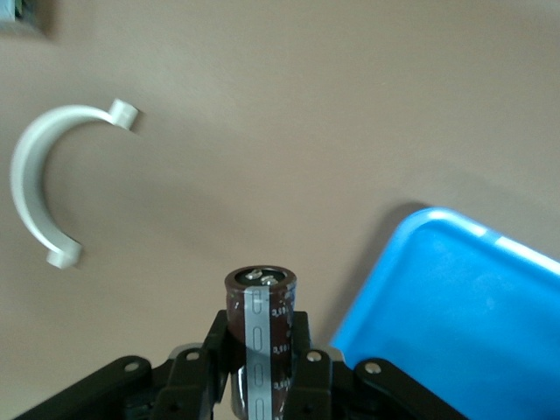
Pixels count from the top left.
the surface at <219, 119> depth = 14.1 inches
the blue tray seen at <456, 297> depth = 13.5 inches
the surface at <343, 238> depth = 14.0 inches
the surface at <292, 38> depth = 13.4 inches
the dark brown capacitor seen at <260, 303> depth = 5.1 inches
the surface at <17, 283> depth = 16.3 inches
